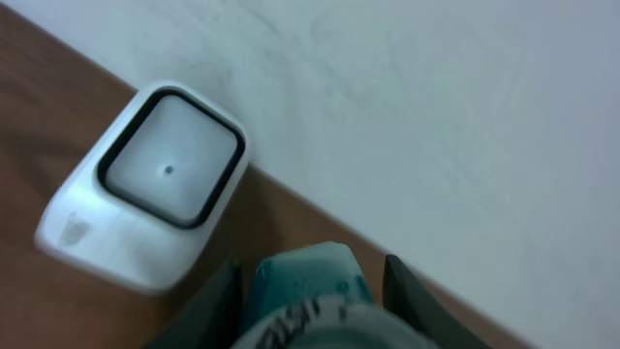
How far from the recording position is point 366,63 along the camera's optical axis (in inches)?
9.20

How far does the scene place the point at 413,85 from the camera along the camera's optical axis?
24.0 centimetres

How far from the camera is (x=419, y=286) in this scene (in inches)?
2.89

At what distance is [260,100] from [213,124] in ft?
0.201

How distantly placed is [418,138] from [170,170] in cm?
20.0

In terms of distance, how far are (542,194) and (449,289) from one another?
0.709 ft

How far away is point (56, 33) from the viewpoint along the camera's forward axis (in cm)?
26.1

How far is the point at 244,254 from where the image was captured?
29.2 cm

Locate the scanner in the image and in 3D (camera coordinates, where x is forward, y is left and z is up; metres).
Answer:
(145,189), at (0.194, 0.100, -0.010)

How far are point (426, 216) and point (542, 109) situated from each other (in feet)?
0.499

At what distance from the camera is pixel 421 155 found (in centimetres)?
28.6

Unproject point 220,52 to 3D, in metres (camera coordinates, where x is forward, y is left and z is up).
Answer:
(0.247, 0.069, 0.095)

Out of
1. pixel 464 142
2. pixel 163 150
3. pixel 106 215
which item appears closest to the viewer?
pixel 106 215

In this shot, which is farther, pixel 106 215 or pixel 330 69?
pixel 330 69

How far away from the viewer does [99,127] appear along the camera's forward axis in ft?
0.863

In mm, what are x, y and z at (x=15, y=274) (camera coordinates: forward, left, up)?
(190, 177, -62)

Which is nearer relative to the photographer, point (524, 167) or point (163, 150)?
point (163, 150)

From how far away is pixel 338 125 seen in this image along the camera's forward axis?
0.279 m
